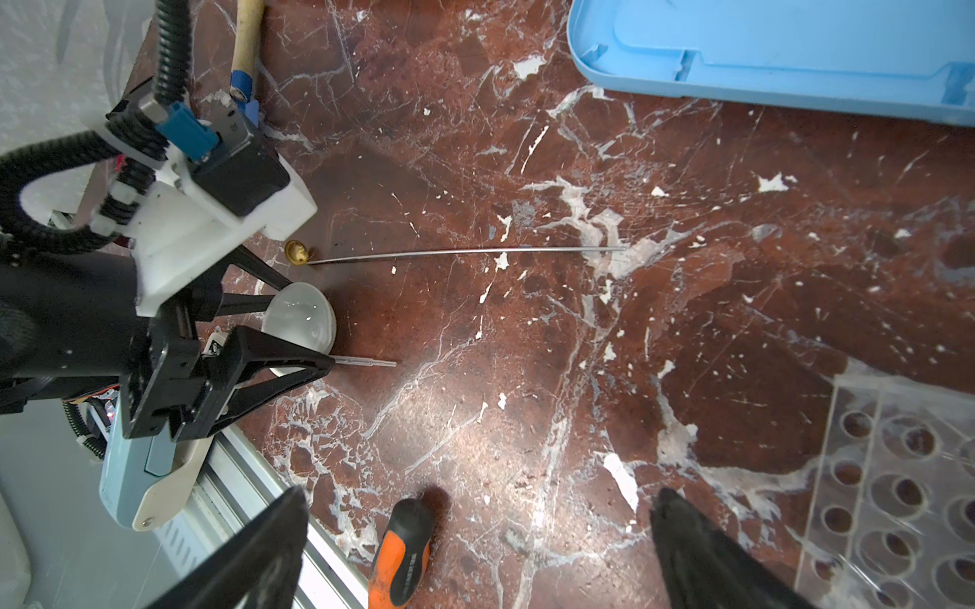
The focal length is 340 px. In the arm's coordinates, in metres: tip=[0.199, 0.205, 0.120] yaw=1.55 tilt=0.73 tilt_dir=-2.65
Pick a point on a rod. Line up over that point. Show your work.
Rod: pixel (556, 248)
Spot straight below the gripper: (550, 430)
Gap right in the image ≈ 0.009 m
Gap up in the image ≈ 0.099 m
Image right, in the arm's axes = (cos(yaw), sin(yaw)) = (cos(1.55), sin(1.55)) = (0.021, 1.000)
Image up, in the arm's axes = (-sin(yaw), cos(yaw)) = (-1.000, 0.021)
Move = gap right × image right + gap up × image up = 0.009 × (0.021, 1.000) + 0.099 × (-1.000, 0.021) = (-0.099, 0.011) m
Goal = tip + move = (0.199, 0.205) + (-0.099, 0.011) = (0.100, 0.216) m
Length of the move = √((-0.099)² + 0.011²) = 0.100 m
Lined up before moving (within 0.02 m)? 0.100 ≥ 0.02, so no
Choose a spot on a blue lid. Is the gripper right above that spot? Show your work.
Blue lid: pixel (848, 56)
Spot straight below the gripper: (550, 430)
Gap right in the image ≈ 0.146 m
Gap up in the image ≈ 0.167 m
Image right, in the arm's axes = (cos(yaw), sin(yaw)) = (cos(1.55), sin(1.55)) = (0.021, 1.000)
Image up, in the arm's axes = (-sin(yaw), cos(yaw)) = (-1.000, 0.021)
Move = gap right × image right + gap up × image up = 0.146 × (0.021, 1.000) + 0.167 × (-1.000, 0.021) = (-0.164, 0.150) m
Goal = tip + move = (0.199, 0.205) + (-0.164, 0.150) = (0.035, 0.355) m
Length of the move = √((-0.164)² + 0.150²) = 0.222 m
Lined up (within 0.02 m)? 0.222 ≥ 0.02, so no
